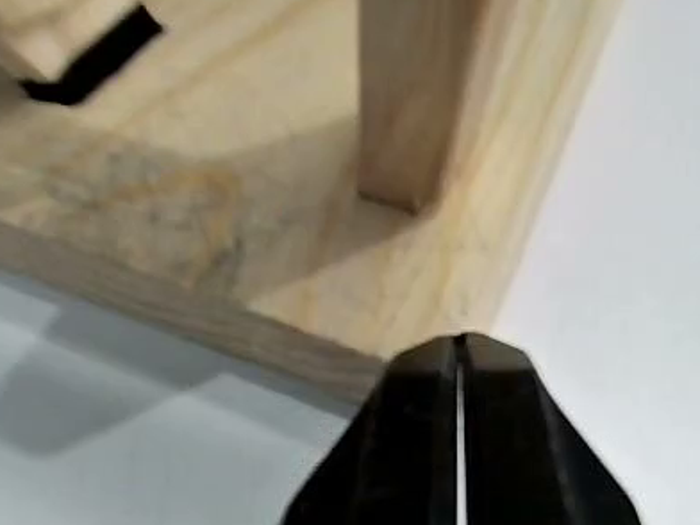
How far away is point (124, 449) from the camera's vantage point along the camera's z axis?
0.115 m

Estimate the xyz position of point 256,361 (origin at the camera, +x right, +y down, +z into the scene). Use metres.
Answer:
(-0.021, 0.022, 0.124)

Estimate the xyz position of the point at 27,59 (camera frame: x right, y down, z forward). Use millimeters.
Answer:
(-69, -43, 137)

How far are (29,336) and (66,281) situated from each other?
0.59 inches

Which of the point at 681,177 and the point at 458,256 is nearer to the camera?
the point at 458,256

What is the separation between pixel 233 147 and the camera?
133 millimetres

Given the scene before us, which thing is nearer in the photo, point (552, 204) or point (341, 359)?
point (341, 359)

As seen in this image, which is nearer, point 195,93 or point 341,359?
point 341,359

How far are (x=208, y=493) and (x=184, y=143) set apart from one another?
0.252ft

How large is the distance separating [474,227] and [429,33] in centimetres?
4.5

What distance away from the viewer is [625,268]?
13.4 cm

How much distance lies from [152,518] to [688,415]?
0.114 meters

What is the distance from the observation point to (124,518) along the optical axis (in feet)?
0.349

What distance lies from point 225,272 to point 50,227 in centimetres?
3.8

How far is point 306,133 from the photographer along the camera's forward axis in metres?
0.135

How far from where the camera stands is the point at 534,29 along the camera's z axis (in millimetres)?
159

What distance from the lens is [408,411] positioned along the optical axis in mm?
73

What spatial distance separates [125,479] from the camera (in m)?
0.111

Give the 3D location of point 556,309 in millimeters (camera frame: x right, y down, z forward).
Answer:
(51, 11, 128)

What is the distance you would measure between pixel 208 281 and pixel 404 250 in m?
0.040

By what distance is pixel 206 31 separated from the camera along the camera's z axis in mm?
162
